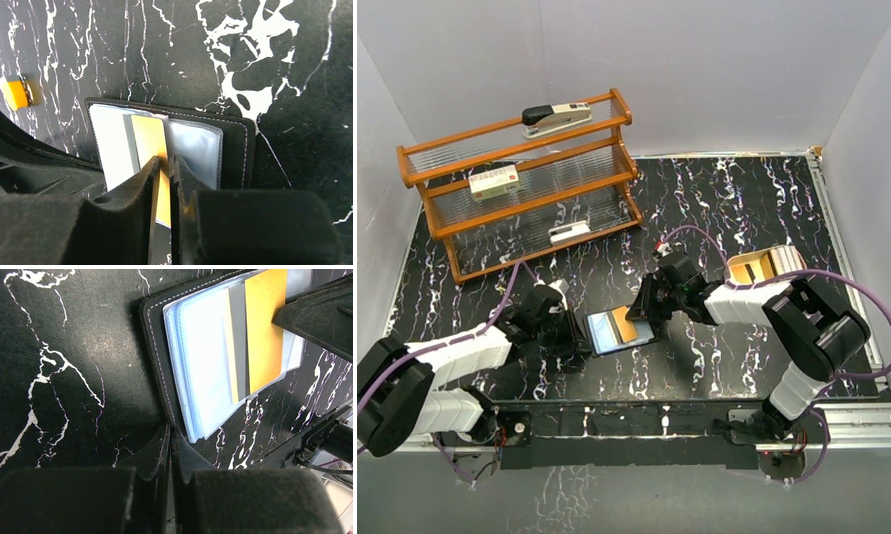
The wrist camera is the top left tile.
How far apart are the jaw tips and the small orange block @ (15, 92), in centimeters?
roughly 31.2 centimeters

